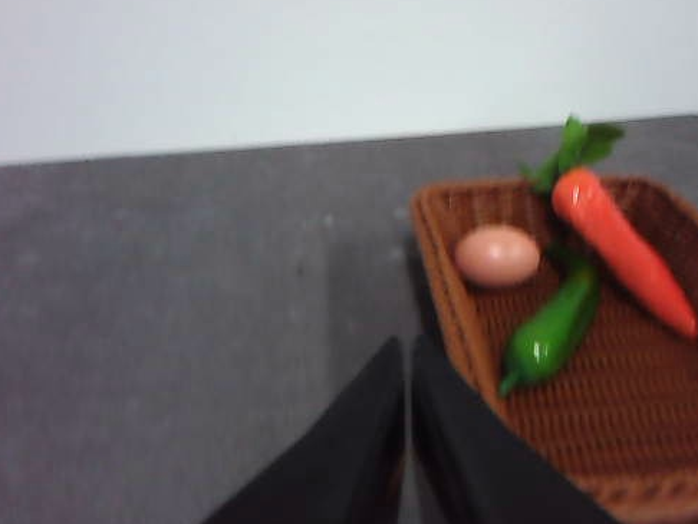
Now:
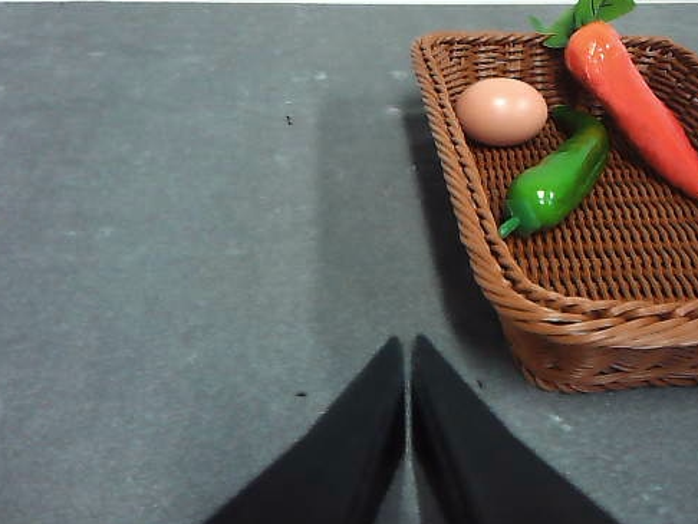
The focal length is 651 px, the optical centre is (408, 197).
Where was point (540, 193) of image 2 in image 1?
[536, 346]
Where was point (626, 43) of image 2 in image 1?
[607, 185]
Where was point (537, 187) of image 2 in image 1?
[533, 340]
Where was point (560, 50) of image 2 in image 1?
[547, 197]
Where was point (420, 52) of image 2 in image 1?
[417, 209]
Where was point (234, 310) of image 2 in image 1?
hidden
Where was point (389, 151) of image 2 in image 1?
[395, 298]
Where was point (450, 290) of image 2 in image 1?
hidden
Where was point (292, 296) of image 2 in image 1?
hidden
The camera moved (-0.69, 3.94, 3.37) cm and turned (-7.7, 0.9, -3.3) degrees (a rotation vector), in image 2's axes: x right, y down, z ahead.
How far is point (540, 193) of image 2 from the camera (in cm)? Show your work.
In image 1: (536, 346)
Lens distortion: small
Without the rotation = (536, 346) rotated by (7.7, -0.9, 3.3) degrees = (517, 263)
Parallax in y = 263 − 193 = 70 px
Pixels from centre = 263 − 197 = 66 px
Depth = (focal length × move down − pixels from centre × move ahead) ÷ parallax = (651 × 3.94 − 66 × 3.37) ÷ 70 = (2564.94 − 222.42) ÷ 70 = 2342.52 ÷ 70 = 33.5 cm
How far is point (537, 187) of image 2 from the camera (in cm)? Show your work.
In image 1: (533, 340)
Lens distortion: small
Without the rotation = (533, 340) rotated by (7.7, -0.9, 3.3) degrees = (514, 257)
Parallax in y = 257 − 187 = 70 px
Pixels from centre = 257 − 197 = 60 px
Depth = (focal length × move down − pixels from centre × move ahead) ÷ parallax = (651 × 3.94 − 60 × 3.37) ÷ 70 = (2564.94 − 202.2) ÷ 70 = 2362.74 ÷ 70 = 33.8 cm
